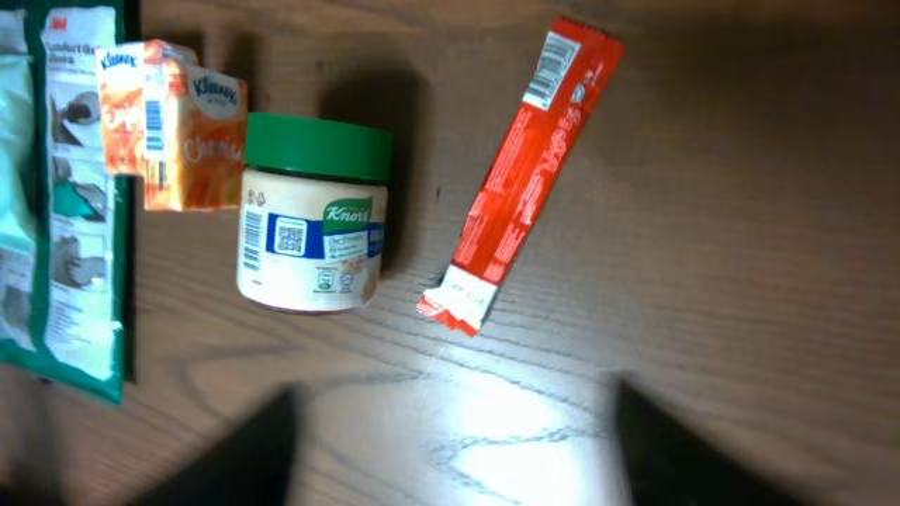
Ignoring sideways offset, the jar is ahead of the fingertips along the gripper's axis by 107 mm.
The red packet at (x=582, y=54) lies roughly 171 mm from the fingertips.
Taken left-right from the claw, the jar is located 55 mm left.
The gripper's vertical error to the jar, expressed in its own frame, is 13 mm up.
